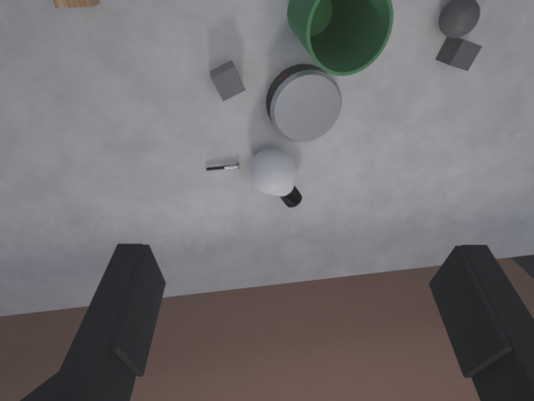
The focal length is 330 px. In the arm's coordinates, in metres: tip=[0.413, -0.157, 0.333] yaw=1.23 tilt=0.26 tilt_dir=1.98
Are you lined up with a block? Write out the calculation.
Block: pixel (227, 80)
Where the gripper would land: (221, 50)
Offset right in the picture: about 0.002 m
Offset up in the picture: about -0.024 m
Picture right, in the arm's axes = (cos(yaw), sin(yaw)) = (cos(1.23), sin(1.23)) = (0.334, 0.942)
Picture up, in the arm's axes = (-sin(yaw), cos(yaw)) = (-0.942, 0.334)
Move = offset right * picture right + offset up * picture up = 0.002 * (0.334, 0.942) + (-0.024) * (-0.942, 0.334) = (0.023, -0.006) m
New position = tip + move = (0.413, -0.157) + (0.023, -0.006) = (0.436, -0.163) m
Length of the move = sqrt(0.023^2 + (-0.006)^2) = 0.024 m
Lined up (within 0.02 m)? 0.024 >= 0.02, so no
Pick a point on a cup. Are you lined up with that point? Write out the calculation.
Cup: pixel (342, 32)
Where the gripper would land: (221, 50)
Offset right in the picture: about 0.119 m
Offset up in the picture: about 0.020 m
Picture right, in the arm's axes = (cos(yaw), sin(yaw)) = (cos(1.23), sin(1.23)) = (0.334, 0.942)
Picture up, in the arm's axes = (-sin(yaw), cos(yaw)) = (-0.942, 0.334)
Move = offset right * picture right + offset up * picture up = 0.119 * (0.334, 0.942) + 0.020 * (-0.942, 0.334) = (0.021, 0.119) m
New position = tip + move = (0.413, -0.157) + (0.021, 0.119) = (0.434, -0.038) m
Length of the move = sqrt(0.021^2 + 0.119^2) = 0.121 m
Lined up (within 0.02 m)? 0.121 >= 0.02, so no
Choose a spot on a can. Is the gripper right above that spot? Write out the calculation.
Can: pixel (303, 103)
Where the gripper would land: (221, 50)
Offset right in the picture: about 0.085 m
Offset up in the picture: about -0.051 m
Picture right, in the arm's axes = (cos(yaw), sin(yaw)) = (cos(1.23), sin(1.23)) = (0.334, 0.942)
Picture up, in the arm's axes = (-sin(yaw), cos(yaw)) = (-0.942, 0.334)
Move = offset right * picture right + offset up * picture up = 0.085 * (0.334, 0.942) + (-0.051) * (-0.942, 0.334) = (0.076, 0.063) m
New position = tip + move = (0.413, -0.157) + (0.076, 0.063) = (0.489, -0.094) m
Length of the move = sqrt(0.076^2 + 0.063^2) = 0.099 m
Lined up (within 0.02 m)? 0.099 >= 0.02, so no
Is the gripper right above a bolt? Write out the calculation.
Bolt: pixel (224, 167)
Where the gripper would land: (221, 50)
Offset right in the picture: about -0.007 m
Offset up in the picture: about -0.139 m
Picture right, in the arm's axes = (cos(yaw), sin(yaw)) = (cos(1.23), sin(1.23)) = (0.334, 0.942)
Picture up, in the arm's axes = (-sin(yaw), cos(yaw)) = (-0.942, 0.334)
Move = offset right * picture right + offset up * picture up = -0.007 * (0.334, 0.942) + (-0.139) * (-0.942, 0.334) = (0.129, -0.053) m
New position = tip + move = (0.413, -0.157) + (0.129, -0.053) = (0.542, -0.210) m
Length of the move = sqrt(0.129^2 + (-0.053)^2) = 0.139 m
Lined up (within 0.02 m)? 0.139 >= 0.02, so no
